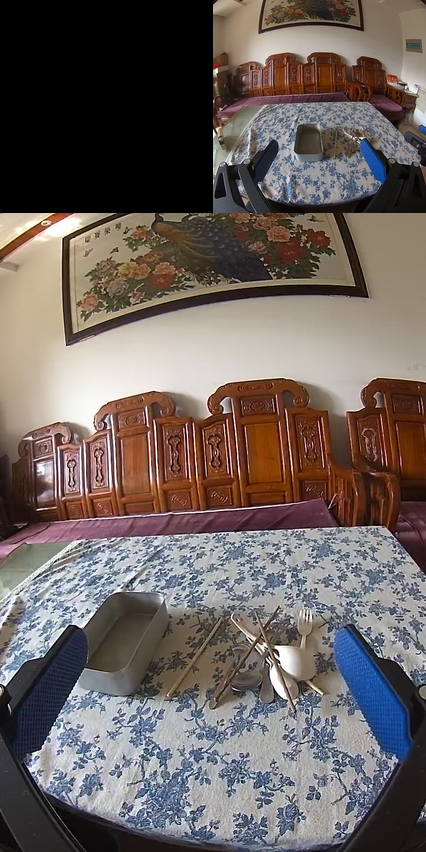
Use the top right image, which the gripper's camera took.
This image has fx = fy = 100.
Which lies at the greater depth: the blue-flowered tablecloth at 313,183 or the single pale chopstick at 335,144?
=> The single pale chopstick.
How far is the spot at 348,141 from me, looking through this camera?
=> Around 48.2 cm.
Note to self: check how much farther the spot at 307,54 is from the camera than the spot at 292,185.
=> Around 116.7 cm.
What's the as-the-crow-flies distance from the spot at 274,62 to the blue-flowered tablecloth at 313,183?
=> Around 165.7 cm.
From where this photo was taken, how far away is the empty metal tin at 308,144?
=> Around 47.6 cm.
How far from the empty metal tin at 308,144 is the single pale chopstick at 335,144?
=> Around 13.4 cm.
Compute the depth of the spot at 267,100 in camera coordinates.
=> Around 129.8 cm.
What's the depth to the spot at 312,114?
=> Around 74.7 cm.
